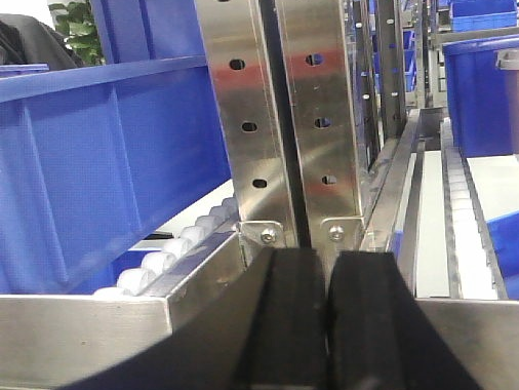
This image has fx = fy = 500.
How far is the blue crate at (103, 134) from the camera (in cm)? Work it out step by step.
True size ~ 16.9 cm
Edges: (96, 66), (117, 256)
Size in the image = sqrt((117 - 96)**2 + (256 - 66)**2) = 191 px
Depth = focal length * true size / size in the image = 500 * 16.9 / 191 = 44.2 cm
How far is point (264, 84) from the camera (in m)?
0.377
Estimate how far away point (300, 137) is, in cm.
39.3
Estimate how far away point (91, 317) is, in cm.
33.3
